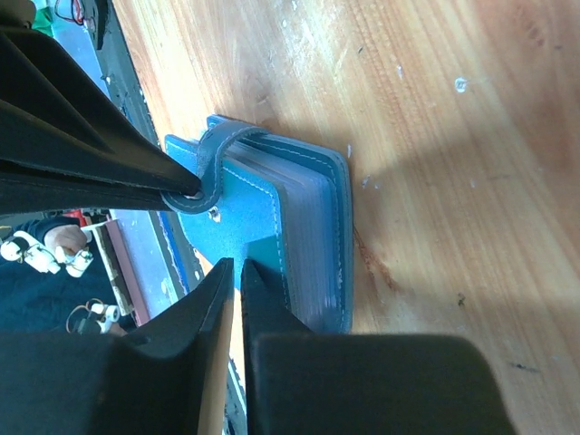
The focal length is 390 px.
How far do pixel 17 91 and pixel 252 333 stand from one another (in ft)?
0.340

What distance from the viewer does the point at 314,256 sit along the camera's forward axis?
124 millimetres

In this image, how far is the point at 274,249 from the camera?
11.9cm

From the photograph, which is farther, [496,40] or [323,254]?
[323,254]

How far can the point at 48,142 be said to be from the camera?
0.100 m

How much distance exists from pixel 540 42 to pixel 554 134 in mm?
16

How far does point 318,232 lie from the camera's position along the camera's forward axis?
122 millimetres

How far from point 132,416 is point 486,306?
8.3cm

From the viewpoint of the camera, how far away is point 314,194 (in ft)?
0.386

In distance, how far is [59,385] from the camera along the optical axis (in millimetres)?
30

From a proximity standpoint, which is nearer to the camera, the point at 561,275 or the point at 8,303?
the point at 561,275

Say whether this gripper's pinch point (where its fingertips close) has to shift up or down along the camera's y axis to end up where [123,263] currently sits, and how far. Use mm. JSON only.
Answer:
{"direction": "down", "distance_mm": 65}

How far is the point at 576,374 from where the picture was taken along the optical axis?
8.4 cm

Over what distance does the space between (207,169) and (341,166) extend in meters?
0.051

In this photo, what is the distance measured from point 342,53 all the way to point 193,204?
0.073m

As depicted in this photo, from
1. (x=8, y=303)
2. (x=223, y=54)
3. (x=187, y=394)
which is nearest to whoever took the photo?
(x=187, y=394)

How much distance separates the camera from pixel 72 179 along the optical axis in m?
0.116

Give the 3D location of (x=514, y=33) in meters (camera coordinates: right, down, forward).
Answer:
(0.040, -0.034, 0.074)

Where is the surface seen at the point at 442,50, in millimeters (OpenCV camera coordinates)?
(32, -36, 86)

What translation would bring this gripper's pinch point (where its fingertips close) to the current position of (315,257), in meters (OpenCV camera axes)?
(0.028, -0.006, -0.024)

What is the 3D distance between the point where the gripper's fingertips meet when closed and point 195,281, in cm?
20.0

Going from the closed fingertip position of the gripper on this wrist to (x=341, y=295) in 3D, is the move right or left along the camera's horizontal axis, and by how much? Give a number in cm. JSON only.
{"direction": "right", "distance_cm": 3.8}

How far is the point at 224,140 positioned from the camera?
0.139 meters

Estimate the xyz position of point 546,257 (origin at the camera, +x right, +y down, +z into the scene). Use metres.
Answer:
(0.050, 0.008, 0.082)

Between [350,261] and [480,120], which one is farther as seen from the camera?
[350,261]

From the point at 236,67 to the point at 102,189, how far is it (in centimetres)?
7.8

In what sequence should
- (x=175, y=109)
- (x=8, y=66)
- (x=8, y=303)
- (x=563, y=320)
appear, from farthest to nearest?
(x=8, y=303) → (x=175, y=109) → (x=8, y=66) → (x=563, y=320)
